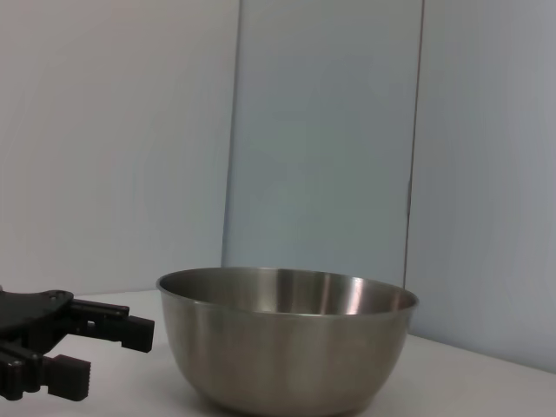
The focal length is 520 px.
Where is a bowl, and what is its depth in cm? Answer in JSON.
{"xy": [269, 342], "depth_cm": 34.7}
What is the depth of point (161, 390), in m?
0.433
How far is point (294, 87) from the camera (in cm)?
85.2
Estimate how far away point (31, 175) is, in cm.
73.9
